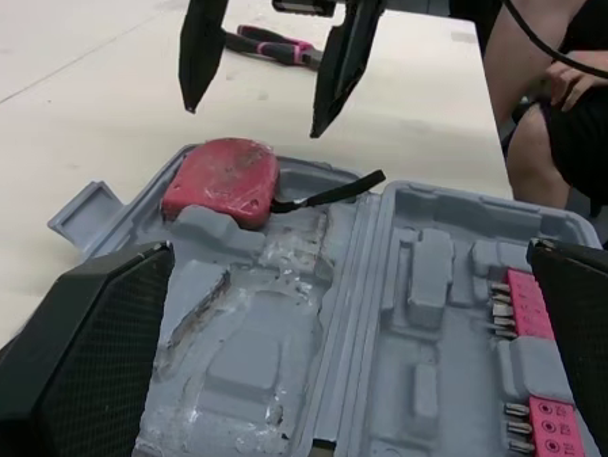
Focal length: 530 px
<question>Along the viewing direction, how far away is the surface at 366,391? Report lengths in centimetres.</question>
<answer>Around 19.6 centimetres.</answer>
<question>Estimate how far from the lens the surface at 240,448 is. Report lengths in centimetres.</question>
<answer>Around 18.8 centimetres.</answer>
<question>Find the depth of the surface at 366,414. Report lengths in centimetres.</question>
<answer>Around 19.4 centimetres.</answer>
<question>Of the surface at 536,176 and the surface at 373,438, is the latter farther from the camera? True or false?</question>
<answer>False.</answer>
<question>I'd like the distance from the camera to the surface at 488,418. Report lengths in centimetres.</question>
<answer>Around 20.0 centimetres.</answer>
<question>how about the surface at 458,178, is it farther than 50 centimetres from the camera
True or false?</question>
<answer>False.</answer>
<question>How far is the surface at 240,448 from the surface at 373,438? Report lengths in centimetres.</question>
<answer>Around 4.7 centimetres.</answer>
